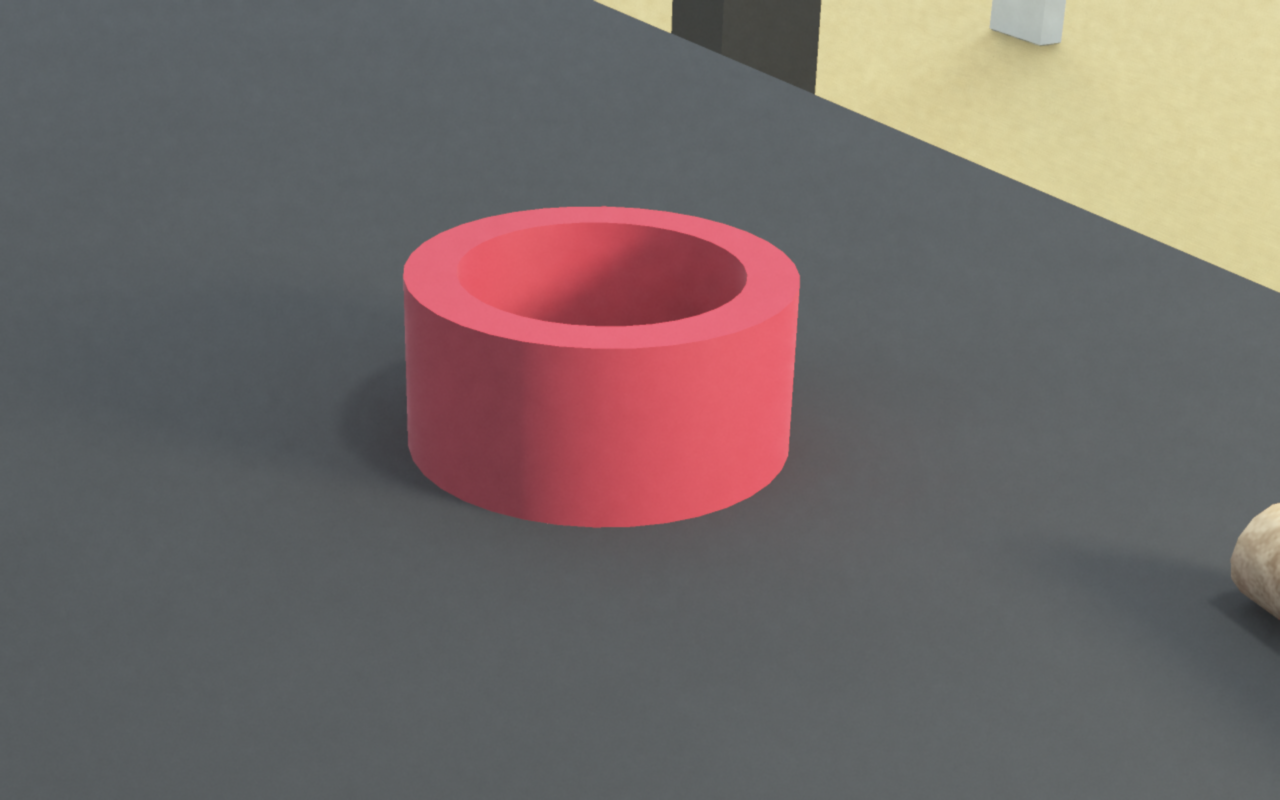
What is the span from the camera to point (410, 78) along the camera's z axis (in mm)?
832

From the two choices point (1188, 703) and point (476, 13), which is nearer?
point (1188, 703)

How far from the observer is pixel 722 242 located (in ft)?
1.658

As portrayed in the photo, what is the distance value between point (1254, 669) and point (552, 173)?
379 mm

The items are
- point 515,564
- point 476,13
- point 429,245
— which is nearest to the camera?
point 515,564

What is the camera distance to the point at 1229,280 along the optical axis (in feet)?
2.053

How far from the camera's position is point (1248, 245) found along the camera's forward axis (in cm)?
259.9

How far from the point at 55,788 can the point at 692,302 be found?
0.230 meters

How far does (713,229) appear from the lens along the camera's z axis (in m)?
0.515

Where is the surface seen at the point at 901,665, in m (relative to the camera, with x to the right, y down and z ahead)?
(0.057, 0.058, 0.404)

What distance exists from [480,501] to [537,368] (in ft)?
0.141

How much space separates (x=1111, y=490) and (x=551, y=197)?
0.902 feet

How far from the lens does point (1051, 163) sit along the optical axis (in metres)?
2.926

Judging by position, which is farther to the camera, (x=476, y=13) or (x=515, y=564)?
(x=476, y=13)

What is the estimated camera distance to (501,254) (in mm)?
508

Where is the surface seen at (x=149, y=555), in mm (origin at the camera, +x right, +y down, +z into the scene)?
(-116, 37, 438)

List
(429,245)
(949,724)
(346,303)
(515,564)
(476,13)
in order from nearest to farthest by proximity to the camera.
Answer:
1. (949,724)
2. (515,564)
3. (429,245)
4. (346,303)
5. (476,13)

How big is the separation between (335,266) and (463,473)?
0.173 metres

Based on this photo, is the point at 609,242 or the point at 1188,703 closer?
the point at 1188,703

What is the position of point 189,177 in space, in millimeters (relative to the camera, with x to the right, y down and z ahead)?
(-170, -84, 696)

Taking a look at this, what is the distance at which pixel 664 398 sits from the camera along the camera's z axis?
44.5 cm

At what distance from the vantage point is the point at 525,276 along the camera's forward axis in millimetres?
517

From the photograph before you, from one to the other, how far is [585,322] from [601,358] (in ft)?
0.307
